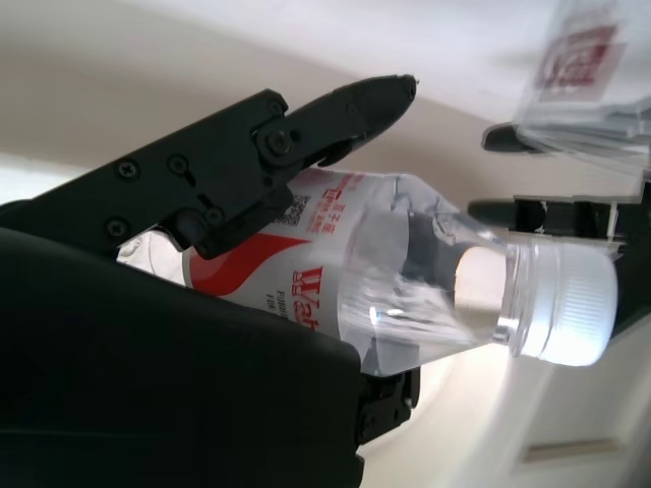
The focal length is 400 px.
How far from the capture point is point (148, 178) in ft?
0.235

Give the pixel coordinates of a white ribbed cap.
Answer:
(570, 305)

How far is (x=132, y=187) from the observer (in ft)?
0.231

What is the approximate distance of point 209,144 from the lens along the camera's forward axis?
7.8 cm

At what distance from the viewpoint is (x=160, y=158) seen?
0.239 feet

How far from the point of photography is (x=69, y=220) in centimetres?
6.5

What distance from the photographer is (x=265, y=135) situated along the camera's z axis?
3.27 inches

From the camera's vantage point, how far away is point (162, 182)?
0.073 m

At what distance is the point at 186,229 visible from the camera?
78mm

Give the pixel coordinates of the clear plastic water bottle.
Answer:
(407, 275)

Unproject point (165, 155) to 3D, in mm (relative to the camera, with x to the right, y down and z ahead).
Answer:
(-31, -17, 74)

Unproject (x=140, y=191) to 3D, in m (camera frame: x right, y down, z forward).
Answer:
(-0.034, -0.010, 0.071)
